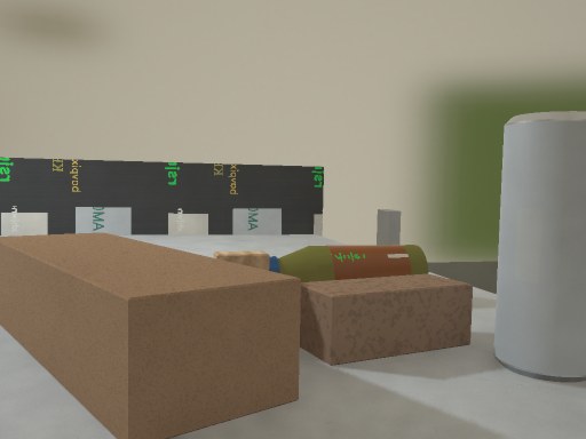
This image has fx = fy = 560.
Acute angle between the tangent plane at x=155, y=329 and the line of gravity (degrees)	0°
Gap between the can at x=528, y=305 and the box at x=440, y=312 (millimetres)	21 millimetres
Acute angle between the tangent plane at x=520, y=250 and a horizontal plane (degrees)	90°
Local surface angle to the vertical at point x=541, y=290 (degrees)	0°
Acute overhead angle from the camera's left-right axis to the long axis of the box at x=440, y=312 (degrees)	27°
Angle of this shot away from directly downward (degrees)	86°
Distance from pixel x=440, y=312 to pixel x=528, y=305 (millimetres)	58 millimetres
